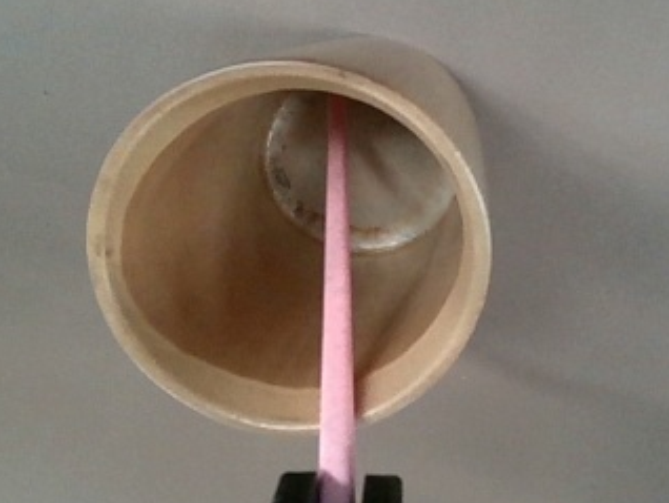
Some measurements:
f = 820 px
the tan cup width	82 millimetres
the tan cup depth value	224 millimetres
